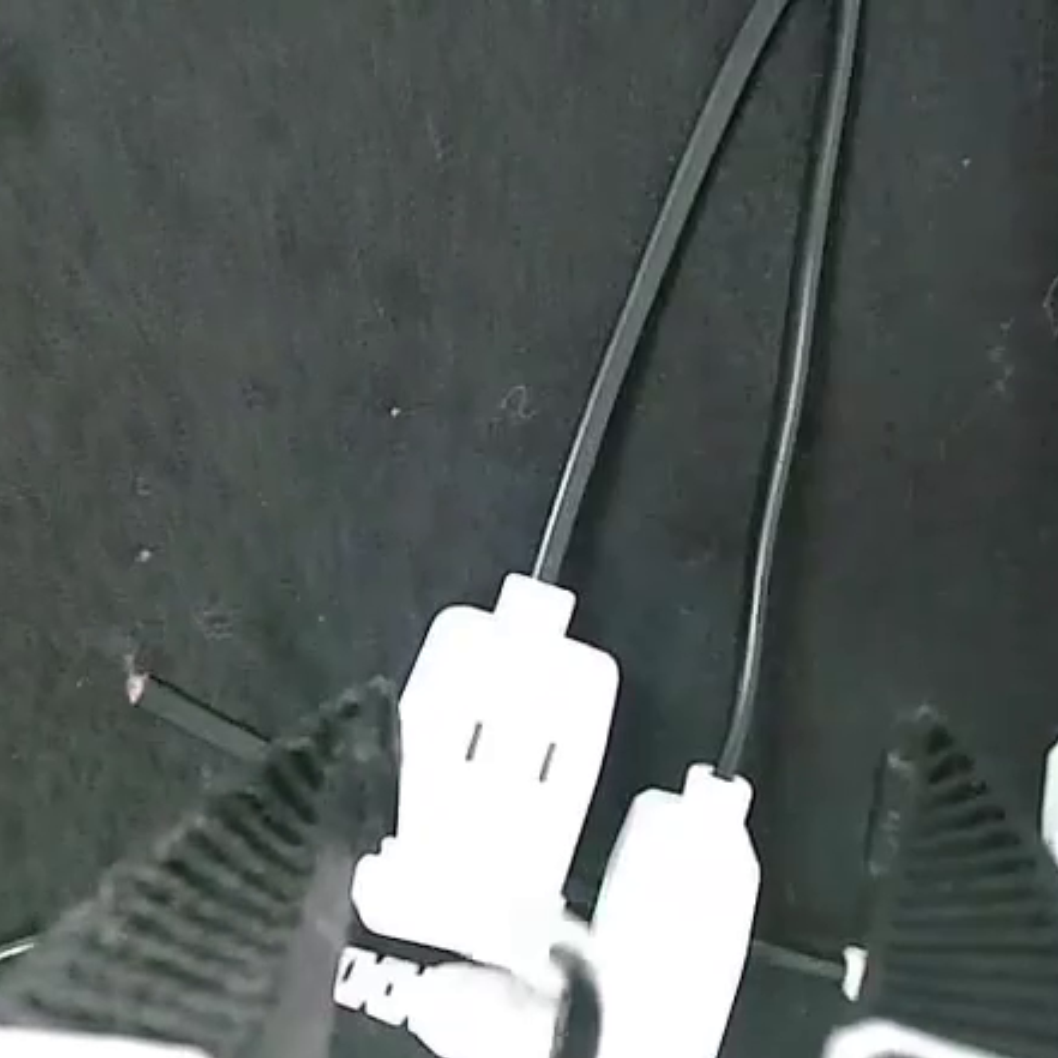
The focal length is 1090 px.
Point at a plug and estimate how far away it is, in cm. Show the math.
Position in the image: (672, 924)
Endpoints: (587, 947), (741, 973)
Apparent size = sqrt((741 - 587)**2 + (973 - 947)**2) = 156 px
Real size ~ 2.2 cm
Depth = focal length * real size / apparent size = 1090 * 2.2 / 156 = 15.4 cm
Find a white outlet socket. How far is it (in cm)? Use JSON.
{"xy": [500, 768], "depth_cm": 15.7}
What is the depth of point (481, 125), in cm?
17.2
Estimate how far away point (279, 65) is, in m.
0.170
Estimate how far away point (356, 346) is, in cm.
17.6
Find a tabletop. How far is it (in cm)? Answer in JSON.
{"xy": [106, 289], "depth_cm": 17.3}
